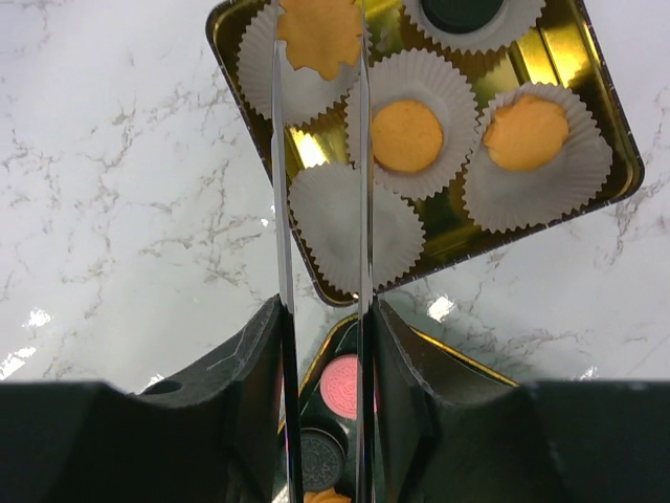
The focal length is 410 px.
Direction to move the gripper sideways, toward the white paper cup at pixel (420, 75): right.
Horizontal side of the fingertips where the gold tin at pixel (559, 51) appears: right
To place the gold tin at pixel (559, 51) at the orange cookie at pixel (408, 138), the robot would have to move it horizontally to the left in the image.
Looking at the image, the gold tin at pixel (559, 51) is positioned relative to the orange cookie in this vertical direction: up.
